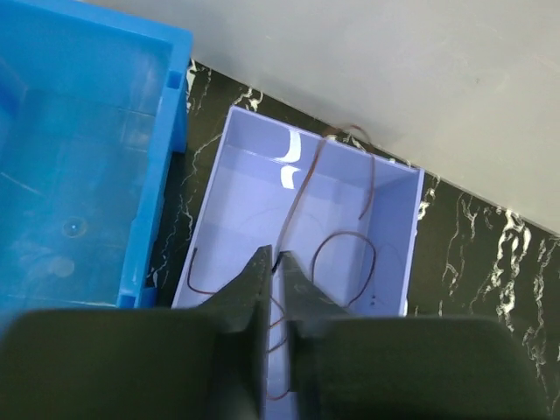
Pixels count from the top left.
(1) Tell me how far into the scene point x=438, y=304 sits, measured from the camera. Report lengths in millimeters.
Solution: Roughly 349 mm from the viewpoint.
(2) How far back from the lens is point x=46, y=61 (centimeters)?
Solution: Close to 24.6 cm.
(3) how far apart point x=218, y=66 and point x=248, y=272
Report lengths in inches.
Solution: Close to 10.8 in.
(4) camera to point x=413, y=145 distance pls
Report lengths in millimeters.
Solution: It's 341 mm away.
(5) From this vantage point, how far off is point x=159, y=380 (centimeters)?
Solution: It's roughly 3.1 cm from the lens.
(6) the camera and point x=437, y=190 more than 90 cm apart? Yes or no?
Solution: No.
